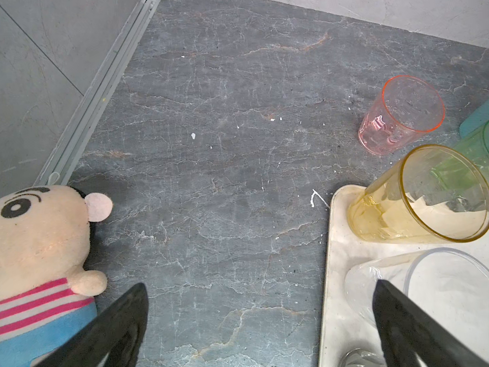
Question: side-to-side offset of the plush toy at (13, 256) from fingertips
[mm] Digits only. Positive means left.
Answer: 225

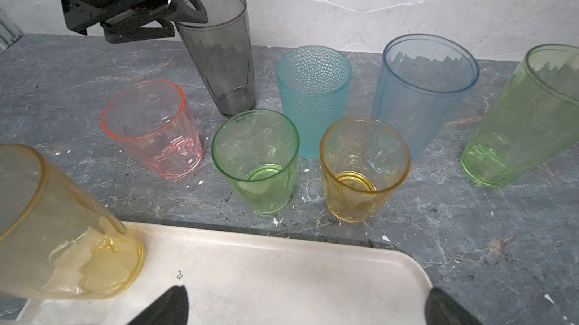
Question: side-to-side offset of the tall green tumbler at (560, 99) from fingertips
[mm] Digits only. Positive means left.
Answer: -203

